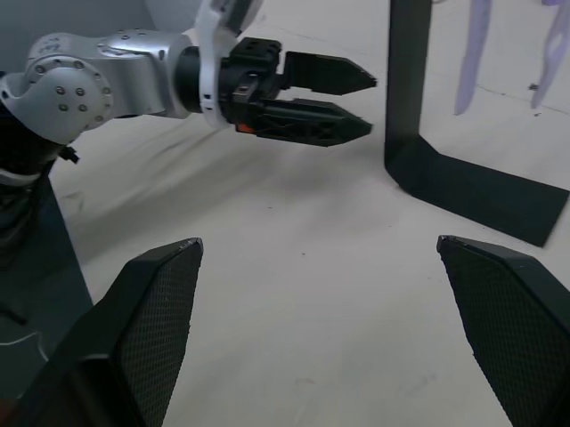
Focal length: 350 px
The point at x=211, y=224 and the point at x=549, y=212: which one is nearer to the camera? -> the point at x=549, y=212
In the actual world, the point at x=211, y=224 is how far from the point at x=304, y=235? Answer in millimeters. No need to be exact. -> 81 millimetres
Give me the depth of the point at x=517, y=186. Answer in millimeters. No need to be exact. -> 253 millimetres
